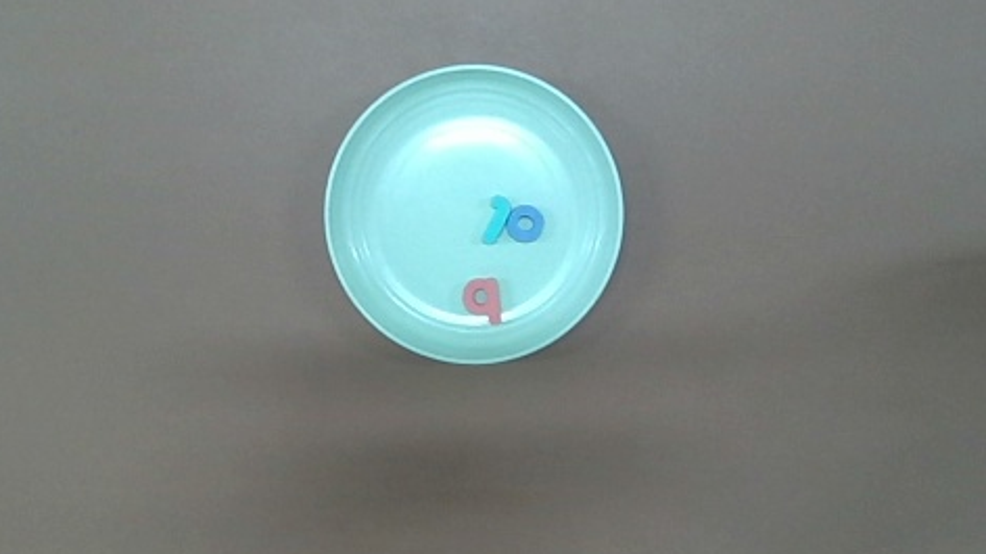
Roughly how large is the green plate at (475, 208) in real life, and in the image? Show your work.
True size ≈ 19.7 cm
Edges: (473, 65), (473, 362)
Size in the image = 362 - 65 = 297 px
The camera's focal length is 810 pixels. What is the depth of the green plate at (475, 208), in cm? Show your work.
Depth = focal length × true size / size in the image = 810 × 19.7 / 297 = 53.7 cm
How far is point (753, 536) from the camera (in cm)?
59.7
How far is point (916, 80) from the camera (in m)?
0.538
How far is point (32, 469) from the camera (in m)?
0.603
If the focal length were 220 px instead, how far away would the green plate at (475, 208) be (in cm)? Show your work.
Depth = focal length × true size / size in the image = 220 × 19.7 / 297 = 14.6 cm
